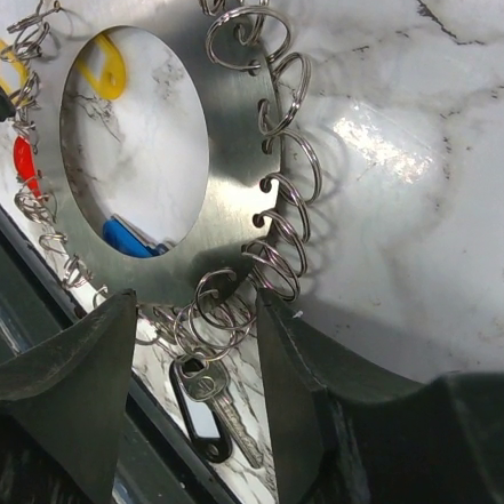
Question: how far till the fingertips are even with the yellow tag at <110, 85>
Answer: 83 mm.

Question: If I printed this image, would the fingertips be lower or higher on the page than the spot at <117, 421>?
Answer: Higher.

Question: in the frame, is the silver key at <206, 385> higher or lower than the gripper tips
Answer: Lower.

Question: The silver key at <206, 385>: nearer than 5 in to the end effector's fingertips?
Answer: Yes.

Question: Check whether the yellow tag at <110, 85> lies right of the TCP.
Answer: No.

